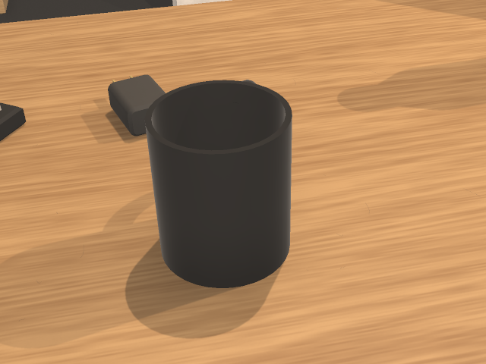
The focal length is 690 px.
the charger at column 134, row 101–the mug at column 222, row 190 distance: 0.166 meters.
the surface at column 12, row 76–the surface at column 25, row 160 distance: 0.123 meters.
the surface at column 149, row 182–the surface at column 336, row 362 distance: 0.165 meters.
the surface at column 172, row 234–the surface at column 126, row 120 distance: 0.141 meters.
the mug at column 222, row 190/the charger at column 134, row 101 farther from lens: The charger.
